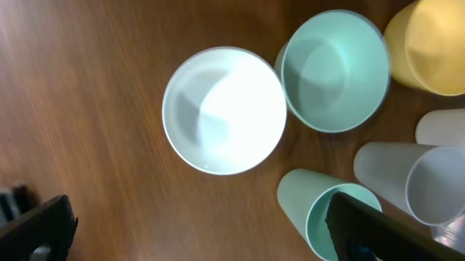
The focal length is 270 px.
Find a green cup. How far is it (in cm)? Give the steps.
Pixel: (307, 187)
Edge pixels: (298, 231), (343, 181)
Apparent size = sqrt((343 - 298)^2 + (231 - 181)^2) = 67 px
Physical size ≈ 6.0 cm
Depth = focal length * physical size / apparent size = 270 * 6.0 / 67 = 24.2 cm
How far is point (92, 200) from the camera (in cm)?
28.4
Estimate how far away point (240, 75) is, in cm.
28.3
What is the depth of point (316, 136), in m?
0.319
